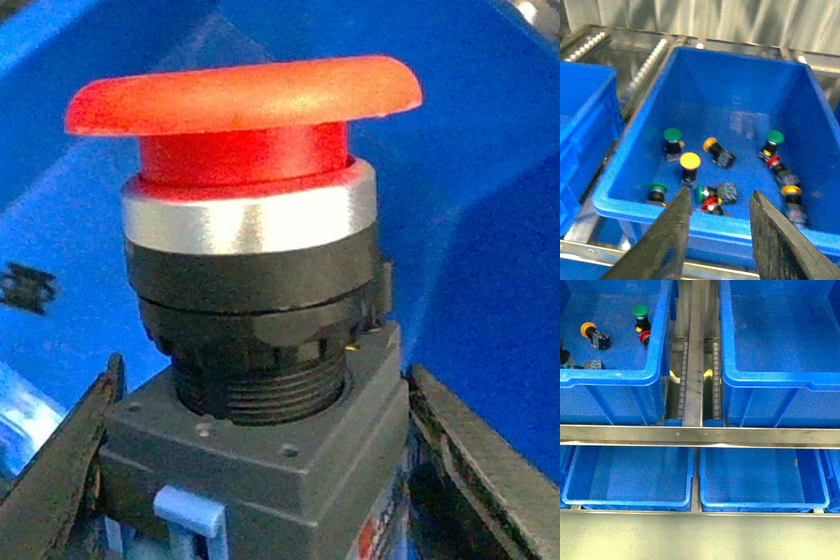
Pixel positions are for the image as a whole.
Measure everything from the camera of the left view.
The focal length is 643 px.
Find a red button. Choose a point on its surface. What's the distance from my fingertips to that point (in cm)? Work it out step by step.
Where the fingertips would meet: pixel (255, 391), depth ≈ 10.0 cm
Red button: pixel (244, 113), depth ≈ 6.4 cm
Forward = object depth - fingertip depth = 6.4 - 10.0 = -3.6 cm
Right of the fingertips ≈ -0.4 cm
Down from the fingertips ≈ -3.6 cm
Distance = sqrt(forward^2 + right^2 + down^2) = sqrt((-3.6)^2 + (-0.4)^2 + (-3.6)^2) = 5.1 cm
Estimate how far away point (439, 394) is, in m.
0.086
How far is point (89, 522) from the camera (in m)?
0.073
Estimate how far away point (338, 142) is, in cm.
7.4
